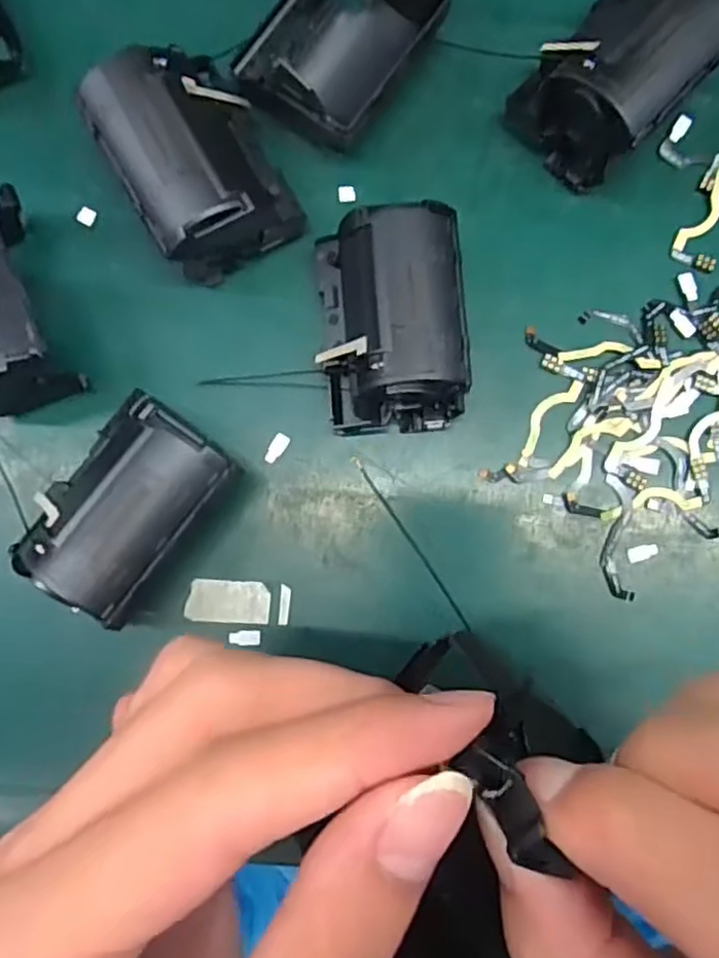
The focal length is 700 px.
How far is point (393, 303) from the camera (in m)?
0.222
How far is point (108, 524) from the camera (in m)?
0.210
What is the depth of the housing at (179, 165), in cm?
24.1
